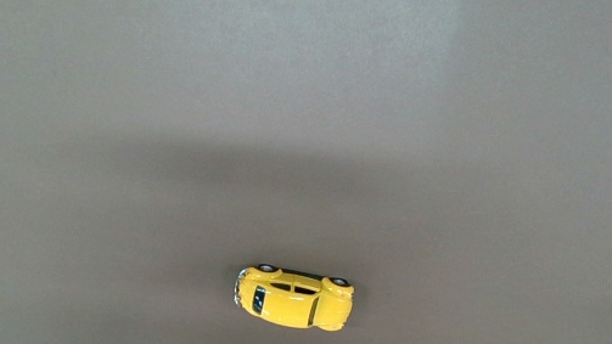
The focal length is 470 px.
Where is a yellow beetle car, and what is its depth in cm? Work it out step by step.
Location: (291, 298)
Edges: (234, 287), (351, 308)
Span in pixels = sqrt((351 - 234)**2 + (308 - 287)**2) = 119 px
Actual span ~ 10.9 cm
Distance from the camera = focal length * actual span / span in pixels = 470 * 10.9 / 119 = 43.1 cm
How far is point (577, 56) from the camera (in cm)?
37.7
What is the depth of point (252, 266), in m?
0.443
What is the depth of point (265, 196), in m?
0.422
